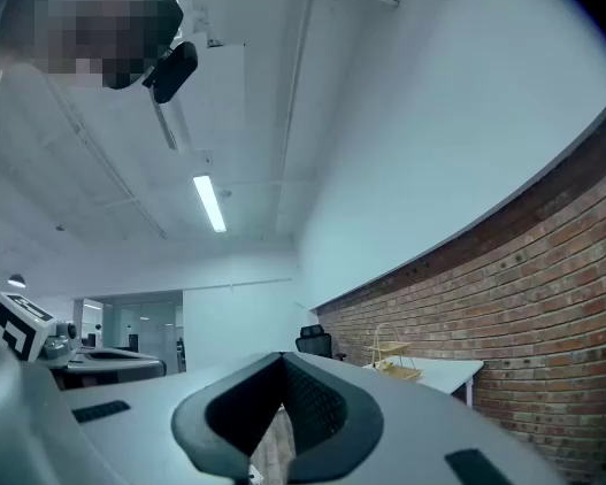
The distance between the camera and the spot at pixel 145,307 comes out to 2.7m.
The distance between the camera and the spot at pixel 202,215 comes out to 2.9m.
The distance between the camera and the spot at pixel 361,115 comes out to 1.4m.
The distance between the camera and the spot at pixel 147,189 comes out to 2.1m.
The distance between the camera and the spot at pixel 276,231 comes out to 3.7m.
The distance between the camera and the spot at pixel 435,193 comes out to 0.8m.
The distance between the lens and the spot at pixel 273,302 is 3.2m.
